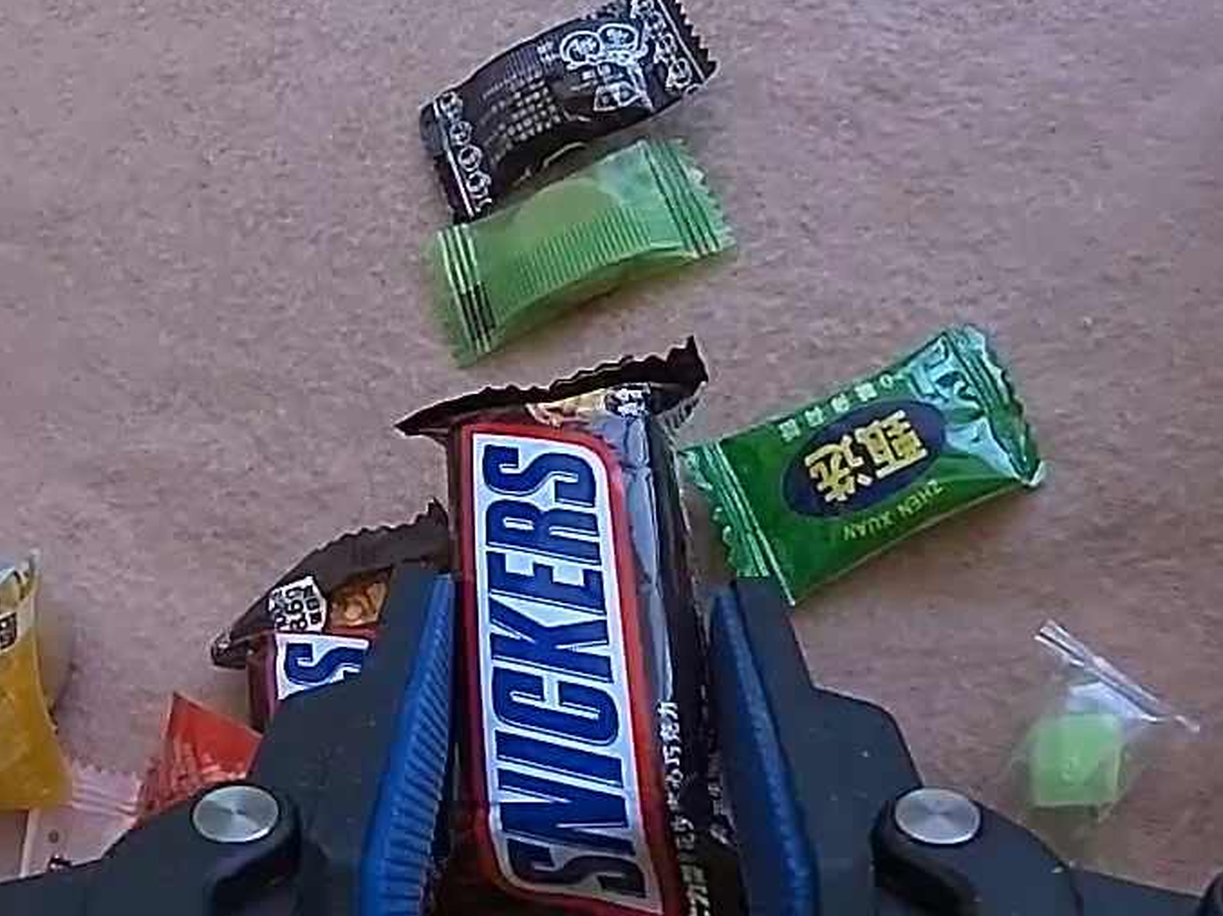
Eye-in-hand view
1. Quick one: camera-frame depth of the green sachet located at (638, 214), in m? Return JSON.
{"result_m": 0.174}
